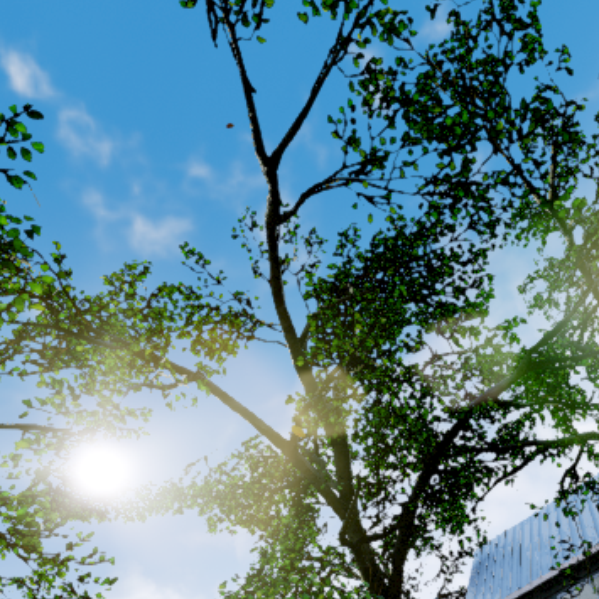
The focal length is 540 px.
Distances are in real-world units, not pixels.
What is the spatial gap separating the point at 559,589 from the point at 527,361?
555 inches

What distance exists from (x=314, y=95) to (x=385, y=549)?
28045 millimetres

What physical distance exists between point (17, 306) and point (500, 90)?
895 centimetres

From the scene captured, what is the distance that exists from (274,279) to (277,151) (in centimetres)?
238

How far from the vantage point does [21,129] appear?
5773 millimetres

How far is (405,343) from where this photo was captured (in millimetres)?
8976

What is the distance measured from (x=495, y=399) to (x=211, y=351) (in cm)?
617

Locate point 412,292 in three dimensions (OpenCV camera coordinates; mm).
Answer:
(2628, -93, 12127)

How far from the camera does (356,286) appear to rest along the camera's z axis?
11.9 metres

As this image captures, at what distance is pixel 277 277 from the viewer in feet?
34.4

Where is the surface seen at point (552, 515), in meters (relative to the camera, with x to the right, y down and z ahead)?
(11.70, 9.96, 22.22)

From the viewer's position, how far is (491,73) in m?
10.3

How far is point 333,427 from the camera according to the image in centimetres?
1129

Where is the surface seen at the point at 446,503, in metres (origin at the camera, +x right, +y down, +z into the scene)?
(2.61, 3.62, 8.83)

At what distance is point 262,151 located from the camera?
9287 millimetres

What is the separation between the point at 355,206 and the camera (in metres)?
9.03

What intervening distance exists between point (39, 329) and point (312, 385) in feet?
17.7

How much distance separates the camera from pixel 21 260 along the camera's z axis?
10.1m
